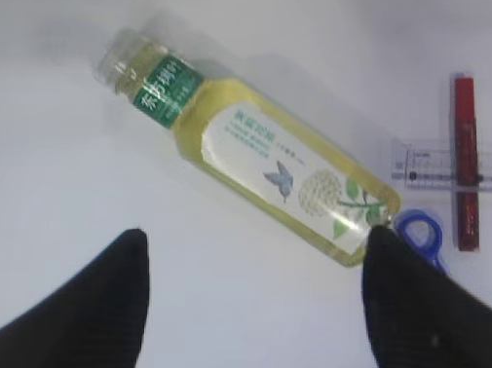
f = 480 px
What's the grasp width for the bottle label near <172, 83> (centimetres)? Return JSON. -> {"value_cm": 2.7}
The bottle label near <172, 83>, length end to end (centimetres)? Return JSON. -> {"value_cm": 3.9}
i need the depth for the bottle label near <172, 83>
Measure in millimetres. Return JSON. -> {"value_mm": 288}
